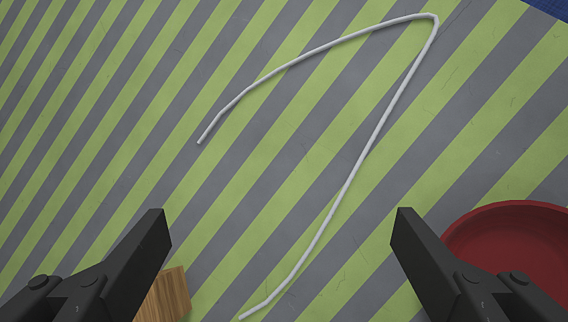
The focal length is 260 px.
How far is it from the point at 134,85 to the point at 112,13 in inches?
3.48

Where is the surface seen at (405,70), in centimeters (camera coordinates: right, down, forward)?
(9.4, -7.0, 20.2)

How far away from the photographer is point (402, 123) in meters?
0.201

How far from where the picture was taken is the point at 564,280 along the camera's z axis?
0.166 m

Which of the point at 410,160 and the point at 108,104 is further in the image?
the point at 108,104

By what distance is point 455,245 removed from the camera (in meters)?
0.179

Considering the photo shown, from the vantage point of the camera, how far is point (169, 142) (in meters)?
0.255

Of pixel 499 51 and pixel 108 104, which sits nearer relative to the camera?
pixel 499 51

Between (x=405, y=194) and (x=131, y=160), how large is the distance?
0.256m

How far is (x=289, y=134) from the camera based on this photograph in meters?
0.224

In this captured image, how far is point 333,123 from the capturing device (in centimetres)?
21.4

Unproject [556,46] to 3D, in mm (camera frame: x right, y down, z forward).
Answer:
(185, -77, 178)

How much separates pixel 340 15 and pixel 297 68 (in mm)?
54

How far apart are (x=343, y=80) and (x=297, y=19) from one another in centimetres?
7.0

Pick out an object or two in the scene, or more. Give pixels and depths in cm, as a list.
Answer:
- bowl (516, 242): 17.4 cm
- block (166, 298): 21.4 cm

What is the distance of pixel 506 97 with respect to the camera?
184 millimetres

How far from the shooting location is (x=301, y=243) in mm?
216

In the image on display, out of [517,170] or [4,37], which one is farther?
[4,37]
